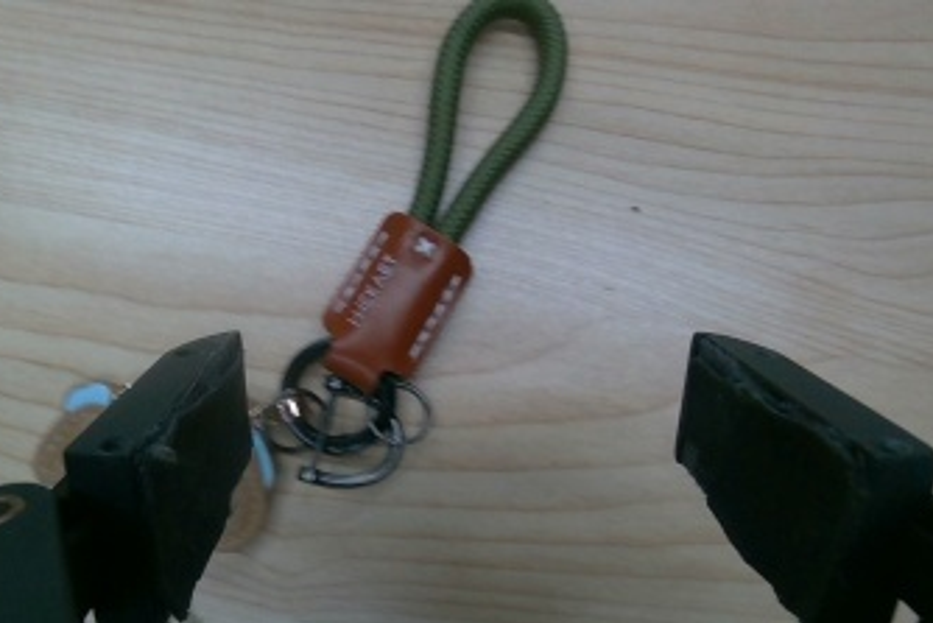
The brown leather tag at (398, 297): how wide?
0.9 in
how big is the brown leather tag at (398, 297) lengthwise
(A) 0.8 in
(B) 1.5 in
B
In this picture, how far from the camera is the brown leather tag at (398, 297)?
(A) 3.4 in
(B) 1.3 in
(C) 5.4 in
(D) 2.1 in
C
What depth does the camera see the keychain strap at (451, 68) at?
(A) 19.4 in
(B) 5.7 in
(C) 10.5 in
B
